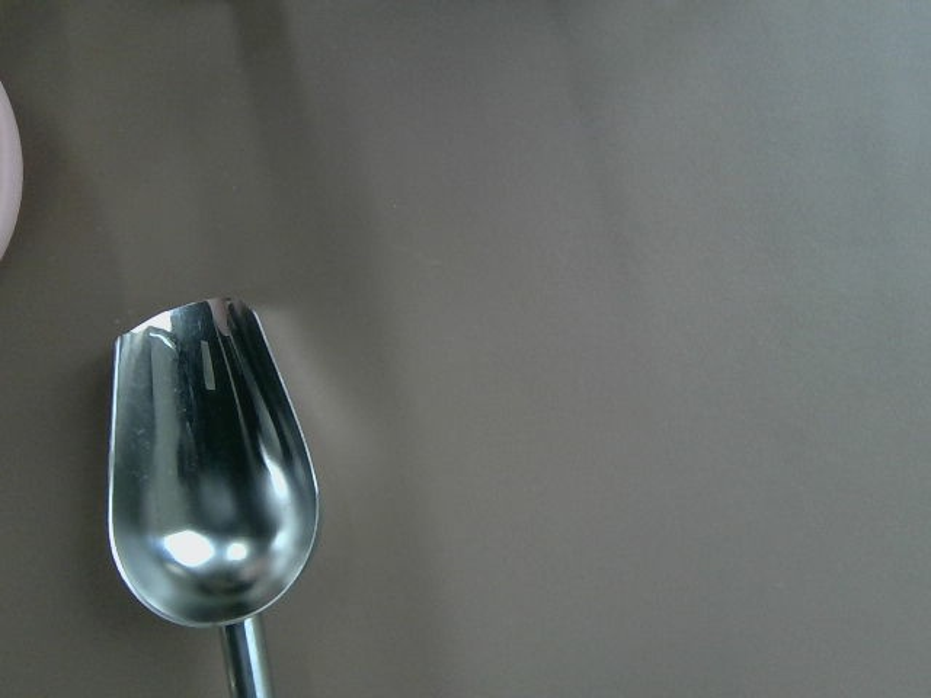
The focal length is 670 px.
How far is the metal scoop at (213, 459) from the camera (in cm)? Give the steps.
Physical size: about 14.9 cm
Edges: (213, 300), (213, 624)
Apparent size = 624 - 300 = 324 px
Depth = focal length * physical size / apparent size = 670 * 14.9 / 324 = 30.8 cm
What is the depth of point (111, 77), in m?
0.330
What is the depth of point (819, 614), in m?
0.328
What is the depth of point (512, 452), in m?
0.331
